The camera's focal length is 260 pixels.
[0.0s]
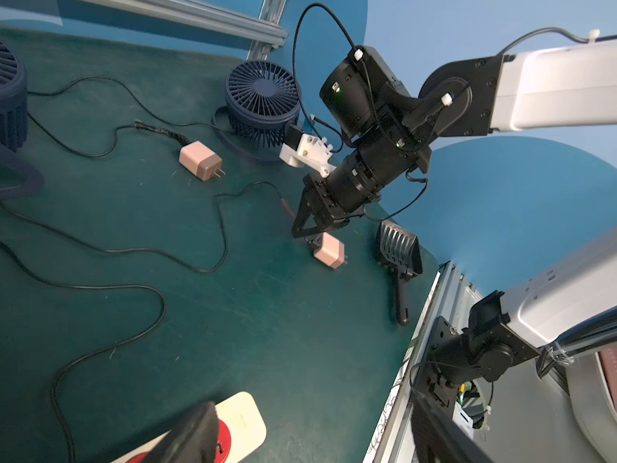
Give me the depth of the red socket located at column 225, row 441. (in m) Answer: 0.204 meters
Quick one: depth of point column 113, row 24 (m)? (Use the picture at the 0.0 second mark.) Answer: 0.464 meters
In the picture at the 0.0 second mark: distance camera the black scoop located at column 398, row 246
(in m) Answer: 0.497 meters
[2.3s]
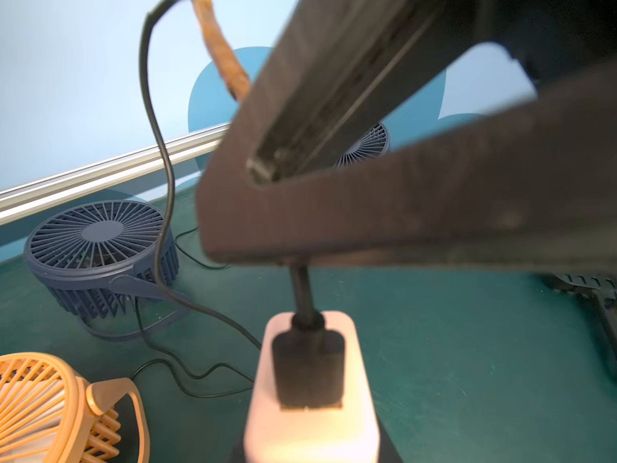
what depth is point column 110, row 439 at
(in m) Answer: 0.195 meters
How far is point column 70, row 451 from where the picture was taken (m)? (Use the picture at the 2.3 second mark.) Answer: 0.152 meters
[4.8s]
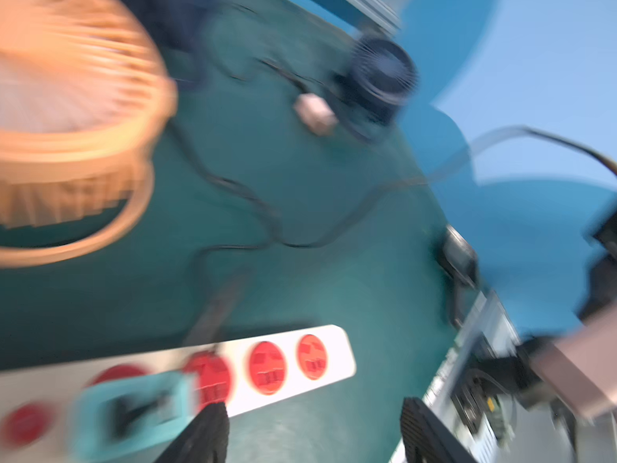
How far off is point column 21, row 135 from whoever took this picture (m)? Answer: 0.112 meters
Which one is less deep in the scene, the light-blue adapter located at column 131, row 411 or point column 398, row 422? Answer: the light-blue adapter located at column 131, row 411
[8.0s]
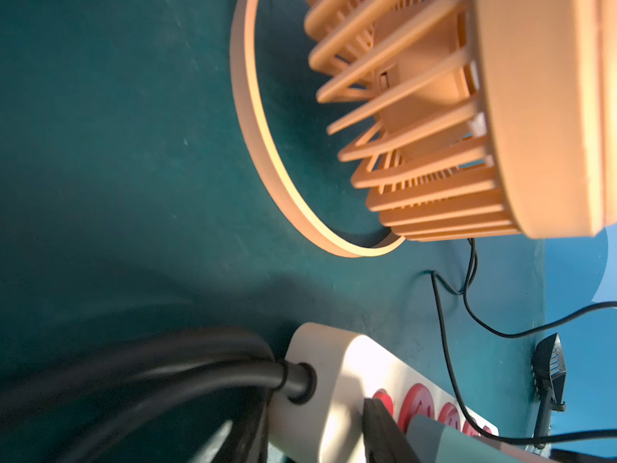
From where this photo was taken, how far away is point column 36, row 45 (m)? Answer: 0.070 meters
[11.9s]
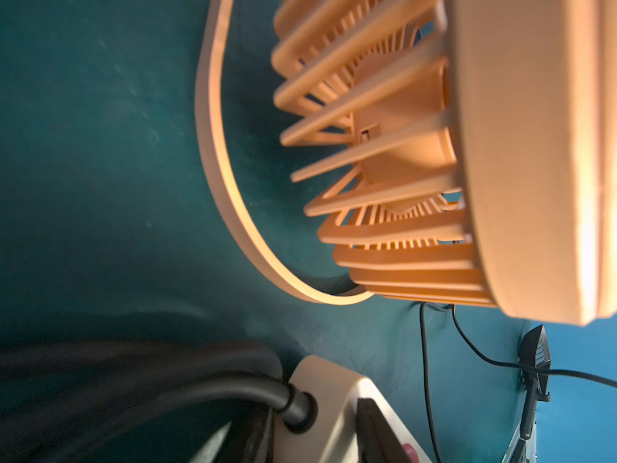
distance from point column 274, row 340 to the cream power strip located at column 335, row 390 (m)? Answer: 0.033 meters
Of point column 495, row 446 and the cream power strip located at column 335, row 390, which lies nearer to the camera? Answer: the cream power strip located at column 335, row 390
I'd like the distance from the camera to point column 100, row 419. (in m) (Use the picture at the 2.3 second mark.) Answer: 0.184 meters
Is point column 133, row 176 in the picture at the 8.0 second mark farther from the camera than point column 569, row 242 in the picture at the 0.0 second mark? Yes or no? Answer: no
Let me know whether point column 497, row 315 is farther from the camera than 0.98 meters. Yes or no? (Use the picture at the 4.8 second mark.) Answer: no
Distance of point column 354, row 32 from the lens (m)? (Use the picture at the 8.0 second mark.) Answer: 0.074 meters
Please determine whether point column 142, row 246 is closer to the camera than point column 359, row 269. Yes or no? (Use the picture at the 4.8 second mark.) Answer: yes
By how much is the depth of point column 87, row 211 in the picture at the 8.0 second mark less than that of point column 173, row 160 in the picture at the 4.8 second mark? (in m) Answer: 0.173 meters
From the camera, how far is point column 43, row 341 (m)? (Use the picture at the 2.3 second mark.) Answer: 0.291 meters
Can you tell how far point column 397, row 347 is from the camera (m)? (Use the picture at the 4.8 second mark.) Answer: 0.332 meters
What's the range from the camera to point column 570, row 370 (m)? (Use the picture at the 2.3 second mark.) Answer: 0.262 meters
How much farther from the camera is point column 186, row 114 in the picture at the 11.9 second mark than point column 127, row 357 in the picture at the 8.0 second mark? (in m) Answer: 0.021 meters
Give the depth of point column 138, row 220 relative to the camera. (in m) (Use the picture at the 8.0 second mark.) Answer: 0.081 meters
